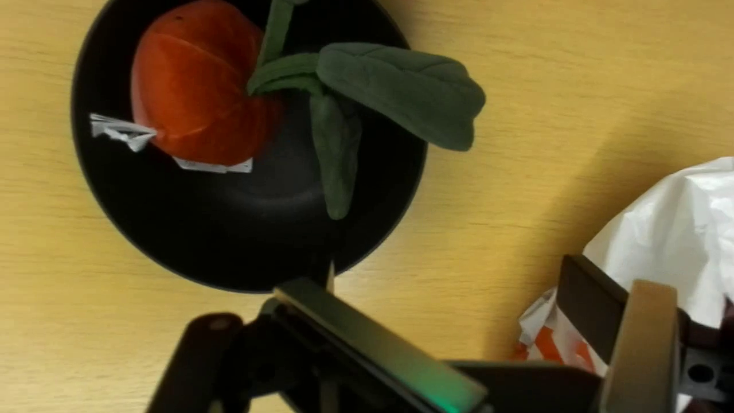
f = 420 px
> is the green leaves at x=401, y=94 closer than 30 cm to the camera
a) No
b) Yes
b)
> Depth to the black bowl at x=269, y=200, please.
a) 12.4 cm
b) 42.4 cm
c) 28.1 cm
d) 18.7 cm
c)
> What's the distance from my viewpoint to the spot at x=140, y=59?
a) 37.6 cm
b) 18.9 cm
b)
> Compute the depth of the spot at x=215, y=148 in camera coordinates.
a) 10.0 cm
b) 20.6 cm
b)
